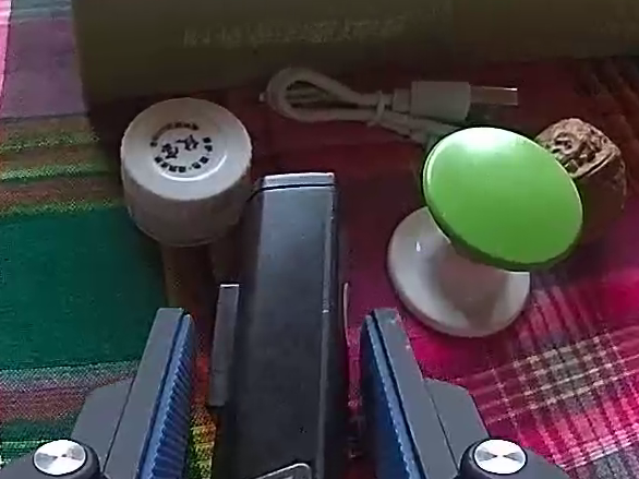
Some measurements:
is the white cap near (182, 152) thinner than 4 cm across Yes.
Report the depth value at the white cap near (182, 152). About 13.5 cm.
